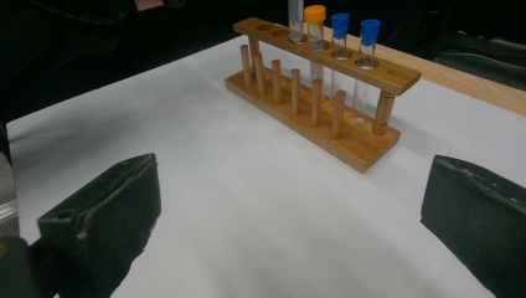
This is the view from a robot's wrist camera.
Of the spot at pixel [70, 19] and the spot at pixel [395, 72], the spot at pixel [70, 19] is higher.
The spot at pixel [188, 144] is 0.000m above the table.
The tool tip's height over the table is 0.131m.
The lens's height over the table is 0.215m.
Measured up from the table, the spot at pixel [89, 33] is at 0.124m.
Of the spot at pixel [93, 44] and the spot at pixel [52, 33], the spot at pixel [93, 44] is lower.
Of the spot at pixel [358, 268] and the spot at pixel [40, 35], the spot at pixel [40, 35] is higher.
